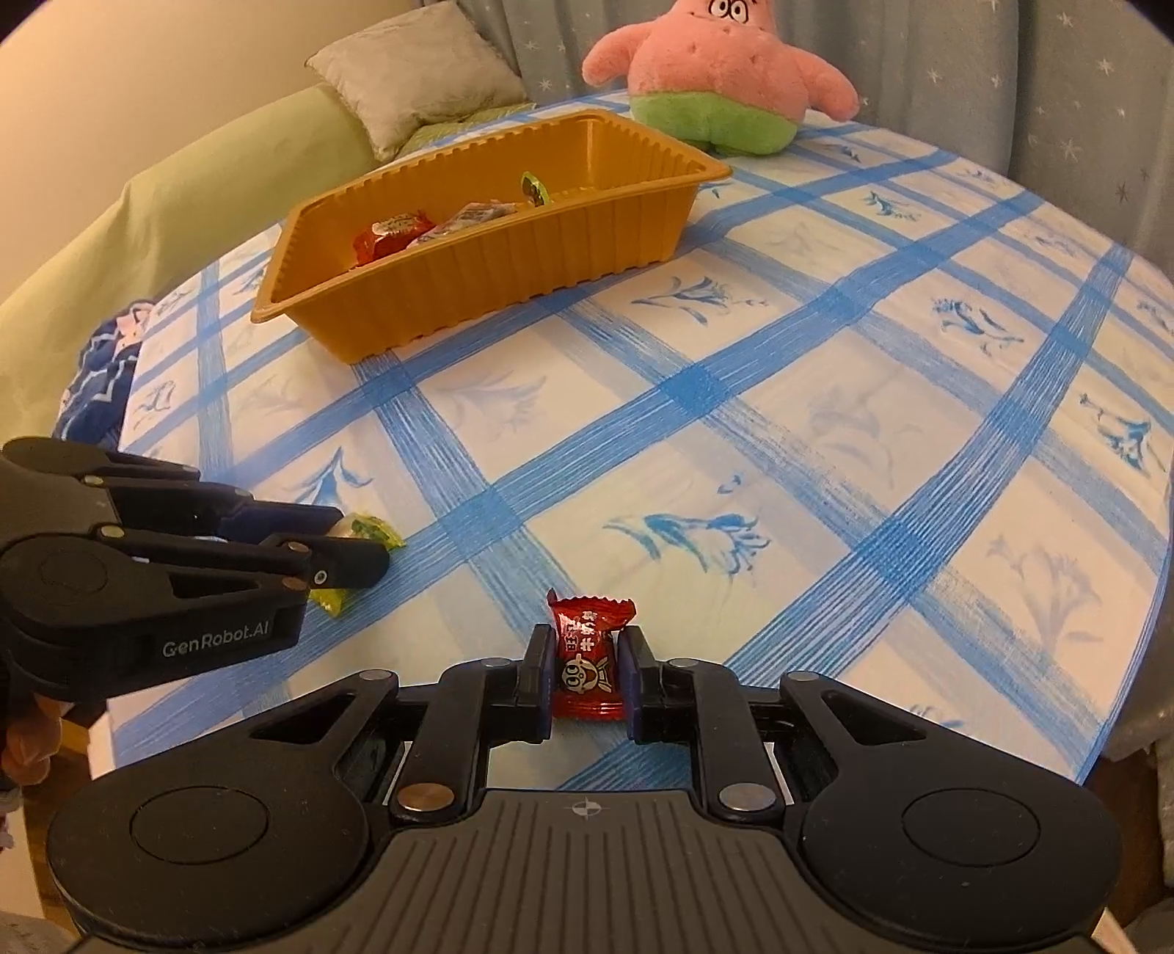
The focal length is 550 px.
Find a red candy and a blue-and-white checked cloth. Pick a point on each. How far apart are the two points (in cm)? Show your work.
Red candy: pixel (585, 621), depth ≈ 14.5 cm
Blue-and-white checked cloth: pixel (866, 439), depth ≈ 21.2 cm
Offset in the image plane ≈ 13.4 cm
Depth offset = 21.2 - 14.5 = 6.7 cm
Distance = √(offset in the image plane² + depth offset²) = √(13.4² + 6.7²) = 15.0 cm
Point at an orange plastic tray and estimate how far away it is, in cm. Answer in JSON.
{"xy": [486, 266], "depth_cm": 27.3}
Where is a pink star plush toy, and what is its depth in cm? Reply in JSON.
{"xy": [711, 71], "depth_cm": 33.8}
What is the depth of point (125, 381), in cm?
72.5
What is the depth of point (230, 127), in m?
0.919
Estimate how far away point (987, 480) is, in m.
0.188
